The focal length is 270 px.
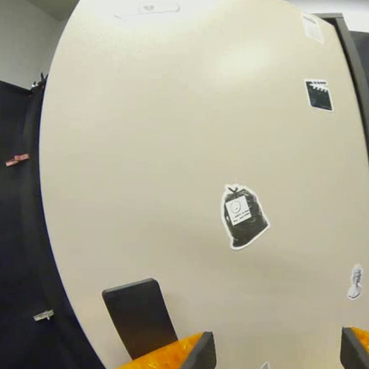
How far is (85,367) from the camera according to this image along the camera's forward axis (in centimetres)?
90.1

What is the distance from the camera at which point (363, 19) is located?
0.914 meters

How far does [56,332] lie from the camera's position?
0.935 m

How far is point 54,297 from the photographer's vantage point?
3.175 feet

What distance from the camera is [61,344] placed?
92.1 cm

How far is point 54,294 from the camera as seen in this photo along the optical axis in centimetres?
97.0
